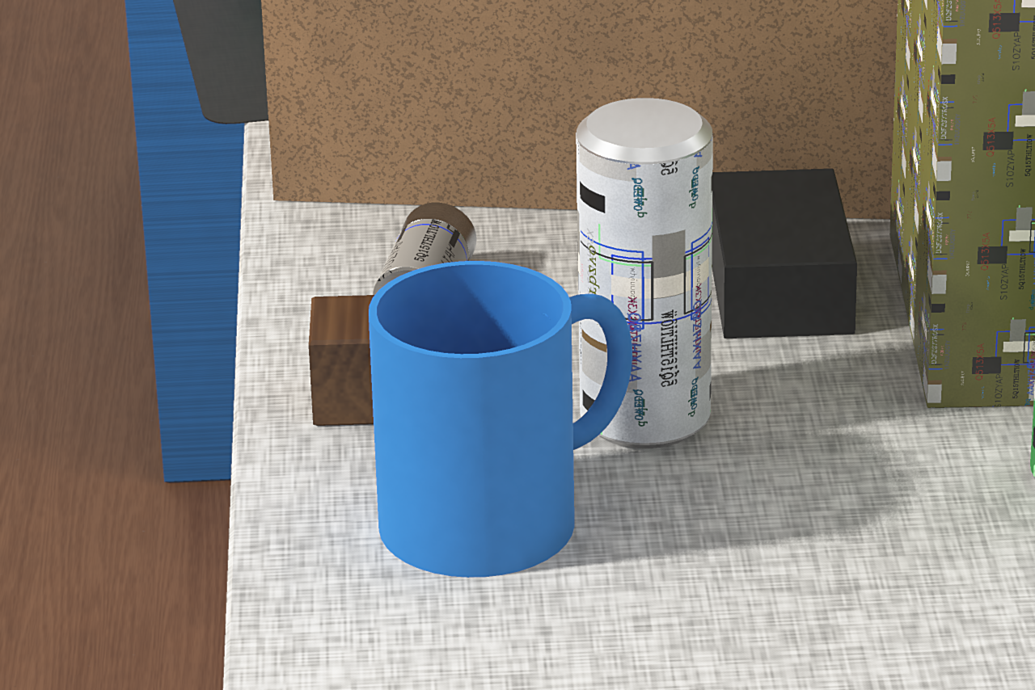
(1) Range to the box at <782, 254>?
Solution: 1.48 metres
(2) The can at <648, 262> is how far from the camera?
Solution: 1.37 metres
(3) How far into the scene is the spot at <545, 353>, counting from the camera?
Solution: 1.30 metres
